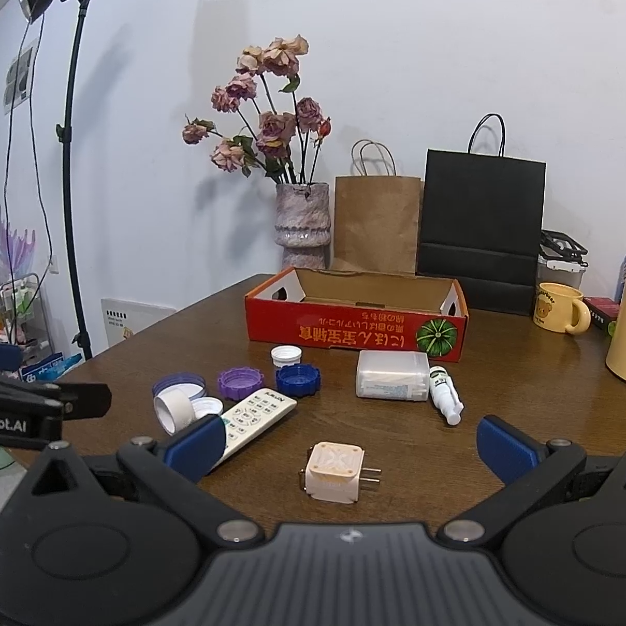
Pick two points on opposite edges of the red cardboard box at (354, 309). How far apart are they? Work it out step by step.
Real size ~ 31.8 cm
Endpoints: (245, 298), (466, 322)
Size in the image = sqrt((466 - 245)**2 + (322 - 298)**2) = 222 px
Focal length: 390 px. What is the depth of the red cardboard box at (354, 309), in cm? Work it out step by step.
Distance = focal length * real size / size in the image = 390 * 31.8 / 222 = 55.9 cm
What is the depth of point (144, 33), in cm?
85.9
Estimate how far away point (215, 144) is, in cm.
93.9
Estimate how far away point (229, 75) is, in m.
0.86
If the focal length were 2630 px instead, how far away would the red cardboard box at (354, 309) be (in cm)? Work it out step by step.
Distance = focal length * real size / size in the image = 2630 * 31.8 / 222 = 376.7 cm
